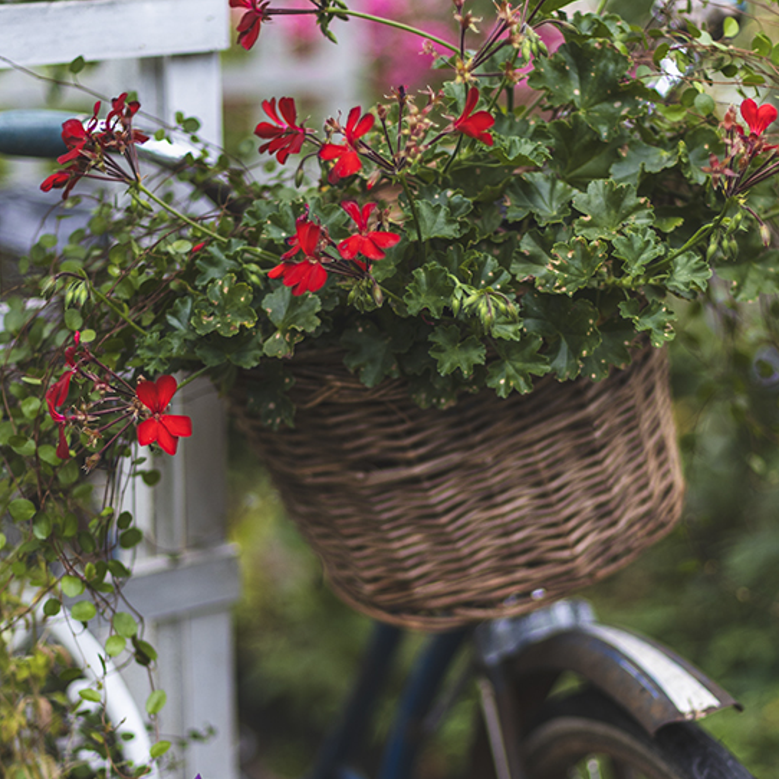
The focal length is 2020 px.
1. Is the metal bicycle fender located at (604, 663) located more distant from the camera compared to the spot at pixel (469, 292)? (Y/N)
Y.
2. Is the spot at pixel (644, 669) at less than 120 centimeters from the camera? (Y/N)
N.
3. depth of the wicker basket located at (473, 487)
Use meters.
1.461 meters.
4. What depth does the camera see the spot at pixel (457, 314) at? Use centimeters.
133.7 centimeters.
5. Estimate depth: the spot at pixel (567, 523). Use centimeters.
148.4 centimeters.
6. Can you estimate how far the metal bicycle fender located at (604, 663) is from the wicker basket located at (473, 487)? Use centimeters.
23.3 centimeters.
